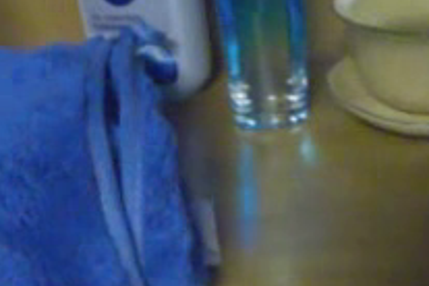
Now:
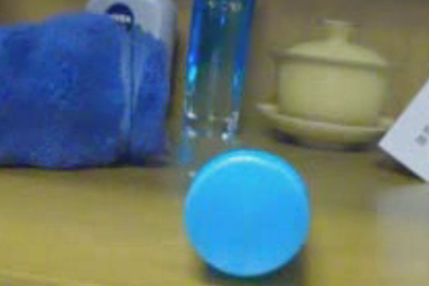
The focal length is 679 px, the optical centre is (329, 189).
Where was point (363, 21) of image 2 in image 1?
out of view
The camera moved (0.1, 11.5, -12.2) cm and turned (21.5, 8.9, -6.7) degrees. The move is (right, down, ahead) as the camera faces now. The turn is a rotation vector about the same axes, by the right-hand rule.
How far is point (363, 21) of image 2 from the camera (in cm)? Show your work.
Match in image 1: out of view, so can't triangulate
Depth ≈ 47.2 cm
